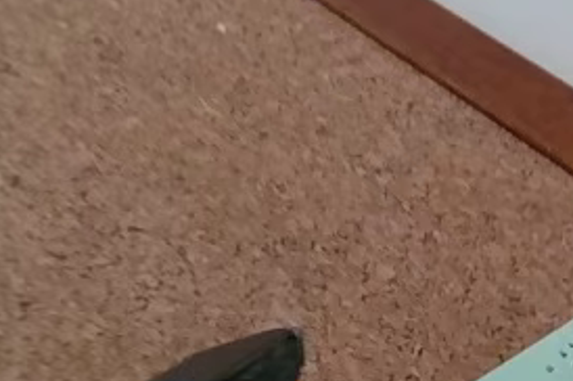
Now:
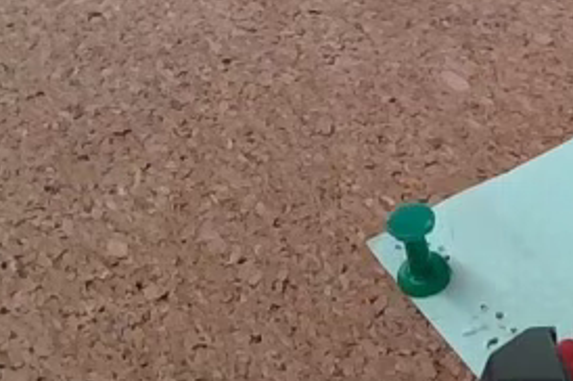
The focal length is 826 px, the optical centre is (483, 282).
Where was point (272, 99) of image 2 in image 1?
[70, 363]
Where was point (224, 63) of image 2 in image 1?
[22, 308]
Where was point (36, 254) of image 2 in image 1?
out of view
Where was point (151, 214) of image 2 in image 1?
out of view
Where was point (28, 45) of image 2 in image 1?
out of view
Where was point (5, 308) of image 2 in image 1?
out of view
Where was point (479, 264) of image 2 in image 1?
out of view
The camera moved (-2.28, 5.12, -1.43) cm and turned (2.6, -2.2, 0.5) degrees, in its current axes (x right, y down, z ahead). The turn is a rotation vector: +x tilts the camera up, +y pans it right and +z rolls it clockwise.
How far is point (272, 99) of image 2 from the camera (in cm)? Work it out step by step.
Match in image 1: (70, 363)
Lens distortion: small
Corrected for the turn = (70, 363) rotated by (-2.6, 2.2, -0.5) degrees = (108, 403)
Parallax in y = 403 - 99 = 304 px
Pixels from centre = 403 - 282 = 121 px
Depth = (focal length × move down - pixels from centre × move ahead) / parallax = (826 × 5.12 - 121 × (-1.43)) / 304 = (4229.12 - (-173.03)) / 304 = 4402.15 / 304 = 14.5 cm
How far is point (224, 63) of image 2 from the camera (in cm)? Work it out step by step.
Match in image 1: (22, 308)
Lens distortion: small
Corrected for the turn = (22, 308) rotated by (-2.6, 2.2, -0.5) degrees = (62, 349)
Parallax in y = 349 - 63 = 286 px
Pixels from centre = 349 - 282 = 67 px
Depth = (focal length × move down - pixels from centre × move ahead) / parallax = (826 × 5.12 - 67 × (-1.43)) / 286 = (4229.12 - (-95.81)) / 286 = 4324.93 / 286 = 15.1 cm
